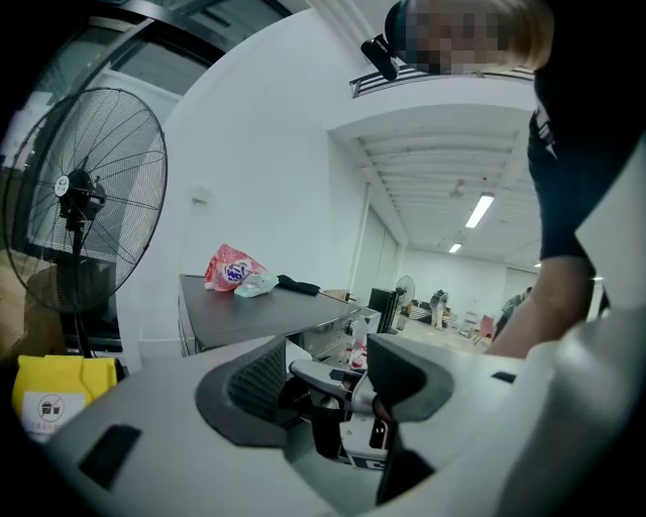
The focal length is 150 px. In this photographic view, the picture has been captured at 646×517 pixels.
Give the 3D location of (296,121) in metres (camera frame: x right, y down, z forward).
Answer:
(-0.248, -1.222, 1.063)

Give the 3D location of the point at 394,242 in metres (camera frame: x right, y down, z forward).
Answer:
(2.199, -0.512, 4.508)

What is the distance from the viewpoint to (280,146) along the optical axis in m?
1.018

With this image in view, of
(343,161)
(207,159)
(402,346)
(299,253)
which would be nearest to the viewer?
(402,346)

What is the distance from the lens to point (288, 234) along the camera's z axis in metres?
1.253

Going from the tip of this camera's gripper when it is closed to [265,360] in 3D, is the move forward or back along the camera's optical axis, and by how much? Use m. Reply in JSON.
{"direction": "back", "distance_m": 0.029}

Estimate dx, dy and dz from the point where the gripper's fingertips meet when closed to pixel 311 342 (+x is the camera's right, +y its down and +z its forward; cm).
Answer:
(-4.1, 16.1, 24.8)

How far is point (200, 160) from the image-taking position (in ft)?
2.081

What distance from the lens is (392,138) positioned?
154.8 centimetres

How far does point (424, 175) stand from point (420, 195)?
601mm

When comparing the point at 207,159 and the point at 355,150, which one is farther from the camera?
the point at 355,150

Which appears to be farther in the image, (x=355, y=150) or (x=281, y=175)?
(x=355, y=150)

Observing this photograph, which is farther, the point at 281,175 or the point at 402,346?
the point at 281,175

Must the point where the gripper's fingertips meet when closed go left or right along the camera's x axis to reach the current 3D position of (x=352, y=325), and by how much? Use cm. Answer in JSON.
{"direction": "right", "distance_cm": 10.1}

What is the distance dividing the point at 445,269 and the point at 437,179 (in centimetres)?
350.4

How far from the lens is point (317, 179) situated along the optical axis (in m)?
1.407

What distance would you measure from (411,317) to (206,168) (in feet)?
18.670

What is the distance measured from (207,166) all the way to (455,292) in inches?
237.04

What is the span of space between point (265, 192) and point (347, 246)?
52.86 inches

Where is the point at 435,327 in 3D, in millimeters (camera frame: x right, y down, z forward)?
(3327, 2055, 3715)

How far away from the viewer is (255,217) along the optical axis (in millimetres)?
1000

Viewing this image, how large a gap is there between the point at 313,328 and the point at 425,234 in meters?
4.952

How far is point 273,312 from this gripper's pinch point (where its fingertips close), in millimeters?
337

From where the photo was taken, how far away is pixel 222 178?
0.766 m

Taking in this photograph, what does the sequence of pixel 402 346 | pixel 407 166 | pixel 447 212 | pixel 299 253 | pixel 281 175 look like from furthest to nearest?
pixel 447 212 → pixel 407 166 → pixel 299 253 → pixel 281 175 → pixel 402 346

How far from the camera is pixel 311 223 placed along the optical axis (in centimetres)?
144.9

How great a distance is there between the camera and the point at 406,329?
3358 millimetres
